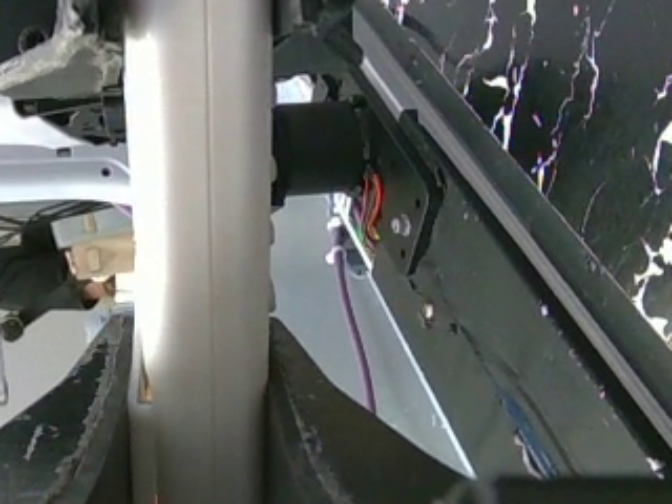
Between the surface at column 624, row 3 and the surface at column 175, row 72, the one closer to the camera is the surface at column 175, row 72.
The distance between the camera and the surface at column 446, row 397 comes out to 499 millimeters.
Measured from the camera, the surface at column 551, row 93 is 387 millimeters away.
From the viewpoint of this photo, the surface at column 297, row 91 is 657 millimeters away.
